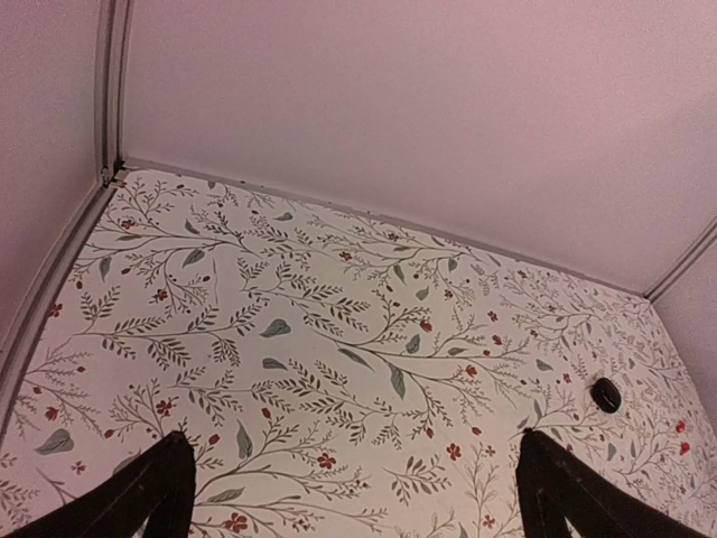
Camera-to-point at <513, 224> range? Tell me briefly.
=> Close to 0.60 m.
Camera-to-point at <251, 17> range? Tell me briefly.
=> Depth: 0.36 m.
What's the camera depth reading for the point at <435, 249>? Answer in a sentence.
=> I'd say 0.54 m.
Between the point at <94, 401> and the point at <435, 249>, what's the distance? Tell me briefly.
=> Best guess: 0.46 m.
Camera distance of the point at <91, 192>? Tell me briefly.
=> Roughly 0.40 m.
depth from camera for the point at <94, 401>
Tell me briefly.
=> Somewhere near 0.24 m.
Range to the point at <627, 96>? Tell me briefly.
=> Roughly 0.43 m from the viewpoint.
